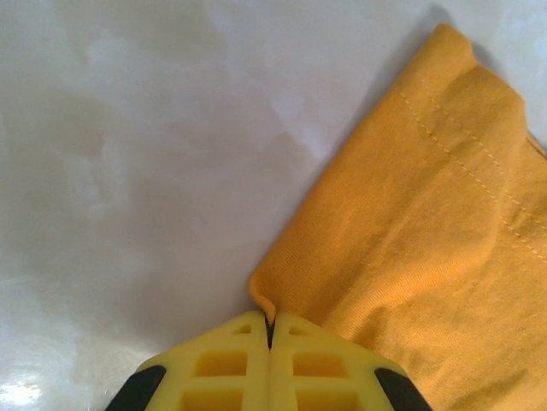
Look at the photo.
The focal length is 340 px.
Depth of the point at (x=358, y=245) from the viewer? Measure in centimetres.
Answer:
Maybe 9.5 centimetres.
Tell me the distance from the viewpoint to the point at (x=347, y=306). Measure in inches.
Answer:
Roughly 3.8 inches from the viewpoint.
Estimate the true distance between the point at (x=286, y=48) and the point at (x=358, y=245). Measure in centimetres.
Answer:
I get 5.5 centimetres.
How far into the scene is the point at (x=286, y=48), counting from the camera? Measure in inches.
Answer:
Roughly 3.1 inches from the viewpoint.
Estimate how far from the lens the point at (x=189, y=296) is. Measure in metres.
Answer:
Looks like 0.087 metres.
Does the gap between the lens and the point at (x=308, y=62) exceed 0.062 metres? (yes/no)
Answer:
yes
